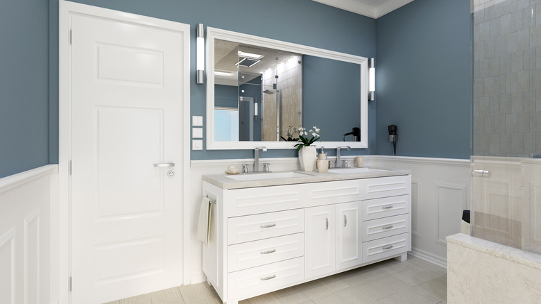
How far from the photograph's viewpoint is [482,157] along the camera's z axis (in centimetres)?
105

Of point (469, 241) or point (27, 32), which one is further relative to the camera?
point (27, 32)

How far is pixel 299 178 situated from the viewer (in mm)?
2189

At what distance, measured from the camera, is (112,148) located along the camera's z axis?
6.96ft

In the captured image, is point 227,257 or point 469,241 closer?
point 469,241

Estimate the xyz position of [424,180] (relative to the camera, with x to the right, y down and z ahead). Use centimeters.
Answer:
(157, 30, 292)

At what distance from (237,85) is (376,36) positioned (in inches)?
78.0

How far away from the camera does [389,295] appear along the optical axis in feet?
7.12

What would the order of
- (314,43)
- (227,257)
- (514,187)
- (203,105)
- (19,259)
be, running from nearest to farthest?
1. (514,187)
2. (19,259)
3. (227,257)
4. (203,105)
5. (314,43)

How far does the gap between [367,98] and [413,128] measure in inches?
24.9

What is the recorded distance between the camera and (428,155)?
2889 mm

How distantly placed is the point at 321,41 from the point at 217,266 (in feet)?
7.91

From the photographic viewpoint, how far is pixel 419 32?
2.94 meters

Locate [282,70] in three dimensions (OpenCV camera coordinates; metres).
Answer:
(0.12, -0.79, 2.77)

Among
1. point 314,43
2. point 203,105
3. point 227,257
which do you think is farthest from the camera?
point 314,43

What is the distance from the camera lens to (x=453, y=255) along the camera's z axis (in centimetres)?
106

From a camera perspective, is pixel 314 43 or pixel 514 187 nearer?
pixel 514 187

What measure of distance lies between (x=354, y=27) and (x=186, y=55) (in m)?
2.01

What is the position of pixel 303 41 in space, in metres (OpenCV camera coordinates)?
(0.34, -1.13, 2.92)

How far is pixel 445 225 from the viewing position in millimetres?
2730

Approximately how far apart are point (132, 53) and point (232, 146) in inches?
41.7

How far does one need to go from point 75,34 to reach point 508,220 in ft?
8.67

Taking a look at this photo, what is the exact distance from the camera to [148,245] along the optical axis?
2.22 meters
